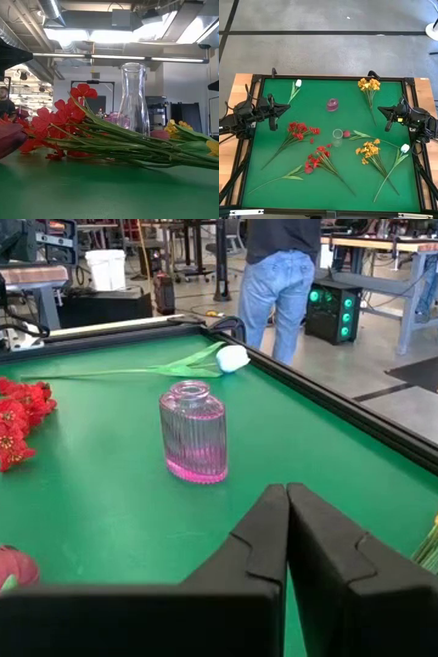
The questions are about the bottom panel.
### Check whether the pink ribbed vase at [192, 435] sits less than 0.5 meters away from the jaw tips.
yes

